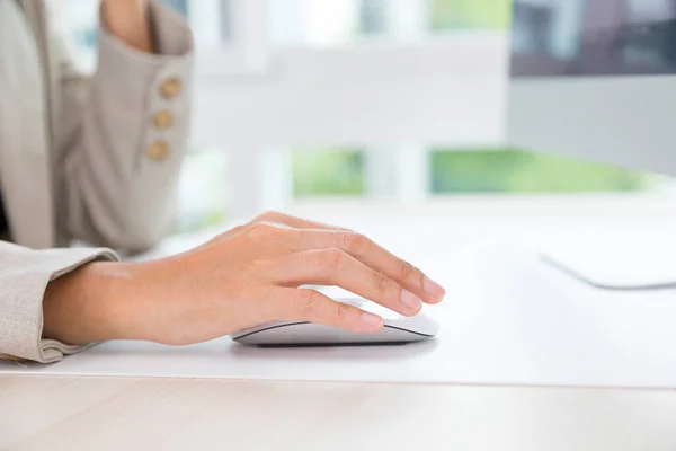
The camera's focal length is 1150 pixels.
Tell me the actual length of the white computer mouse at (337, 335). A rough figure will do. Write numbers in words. eleven centimetres
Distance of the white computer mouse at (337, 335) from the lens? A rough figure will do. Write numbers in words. sixty-one centimetres
